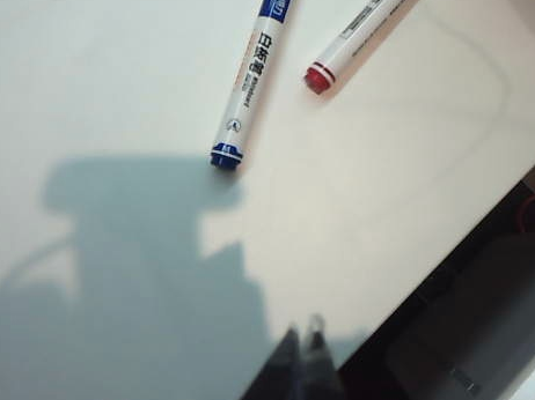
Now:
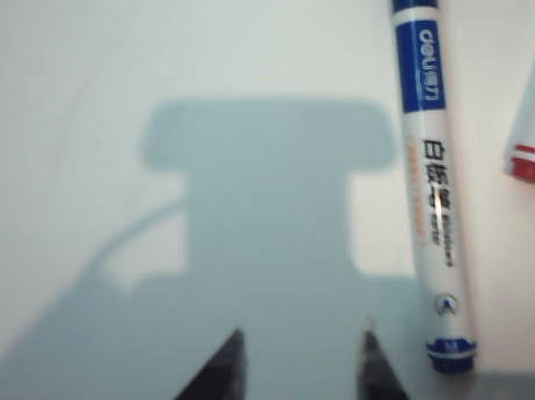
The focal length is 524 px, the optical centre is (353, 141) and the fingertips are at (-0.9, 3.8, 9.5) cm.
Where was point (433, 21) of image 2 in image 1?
out of view
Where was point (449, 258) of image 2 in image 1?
[248, 101]
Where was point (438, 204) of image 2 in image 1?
[254, 70]
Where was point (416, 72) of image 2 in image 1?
out of view
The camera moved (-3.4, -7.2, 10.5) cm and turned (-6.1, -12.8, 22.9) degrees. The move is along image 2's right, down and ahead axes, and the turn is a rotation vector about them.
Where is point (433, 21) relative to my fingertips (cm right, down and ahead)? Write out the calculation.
In image 1: out of view, so can't triangulate
Depth: about 16.8 cm
Right of the camera = (x - centre x) * depth / focal length = (433 - 353) * 16.8 / 524 = 2.6 cm
Down from the camera = (y - centre y) * depth / focal length = (21 - 141) * 16.8 / 524 = -3.8 cm
Offset = (right, down, depth) - fingertips = (2.6, -3.8, 16.8) - (-0.9, 3.8, 9.5) = (3.5, -7.6, 7.3) cm
Between the fingers? no
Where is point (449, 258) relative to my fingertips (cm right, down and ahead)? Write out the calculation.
In image 1: (248, 101)
Lens distortion: small
Without the rotation = (248, 101) rotated by (6.1, 12.8, -22.9) degrees = (345, 68)
Shift in y = 68 - 258 = -190 px
Pixels from centre = 68 - 141 = -73 px
Depth = (focal length * move down - pixels from centre * move ahead) / shift = (524 * (-7.2) - (-73) * 10.5) / (-190) = (-3772.8 - (-766.5)) / (-190) = -3006.3 / (-190) = 15.8 cm
Right of the camera = (x - centre x) * depth / focal length = (449 - 353) * 15.8 / 524 = 2.9 cm
Down from the camera = (y - centre y) * depth / focal length = (258 - 141) * 15.8 / 524 = 3.5 cm
Offset = (right, down, depth) - fingertips = (2.9, 3.5, 15.8) - (-0.9, 3.8, 9.5) = (3.8, -0.3, 6.3) cm
Between the fingers? no
